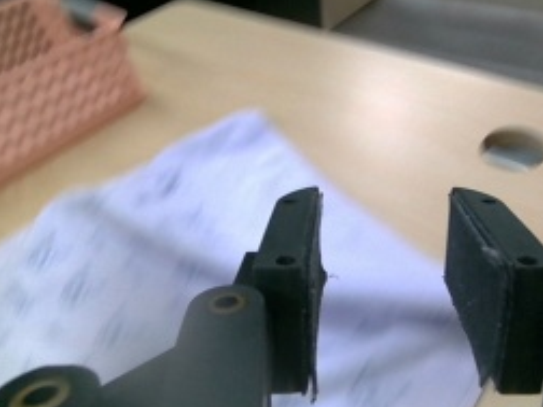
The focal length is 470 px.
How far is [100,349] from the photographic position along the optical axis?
299mm

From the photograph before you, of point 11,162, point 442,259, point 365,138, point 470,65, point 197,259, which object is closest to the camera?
point 442,259

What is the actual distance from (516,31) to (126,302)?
1.74 metres

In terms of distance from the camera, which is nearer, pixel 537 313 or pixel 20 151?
pixel 537 313

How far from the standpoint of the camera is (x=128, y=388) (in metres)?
0.06

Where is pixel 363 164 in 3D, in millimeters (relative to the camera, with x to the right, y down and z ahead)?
(72, -30, 358)

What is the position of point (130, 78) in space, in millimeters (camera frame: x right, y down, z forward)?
(-137, -124, 489)

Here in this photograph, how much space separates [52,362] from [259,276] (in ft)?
0.89

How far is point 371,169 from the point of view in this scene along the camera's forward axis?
35.3 cm

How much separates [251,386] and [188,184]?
347 mm

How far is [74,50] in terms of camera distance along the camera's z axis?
441 mm

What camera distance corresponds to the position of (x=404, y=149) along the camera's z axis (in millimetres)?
360

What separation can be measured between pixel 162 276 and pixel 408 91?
26.3 cm

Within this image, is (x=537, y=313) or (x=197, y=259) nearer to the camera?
(x=537, y=313)

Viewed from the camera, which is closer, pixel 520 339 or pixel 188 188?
pixel 520 339

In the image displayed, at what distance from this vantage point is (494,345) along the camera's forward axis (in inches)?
2.84

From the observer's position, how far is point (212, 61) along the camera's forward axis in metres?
0.55

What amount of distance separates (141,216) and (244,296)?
0.32 m

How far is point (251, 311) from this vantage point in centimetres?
6.8

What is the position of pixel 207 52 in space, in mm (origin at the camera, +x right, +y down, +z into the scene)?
(-72, -177, 563)

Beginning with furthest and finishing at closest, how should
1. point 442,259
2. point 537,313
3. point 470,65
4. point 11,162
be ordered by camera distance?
1. point 470,65
2. point 11,162
3. point 442,259
4. point 537,313

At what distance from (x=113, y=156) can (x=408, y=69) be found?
28.7 centimetres

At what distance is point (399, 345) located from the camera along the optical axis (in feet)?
0.81
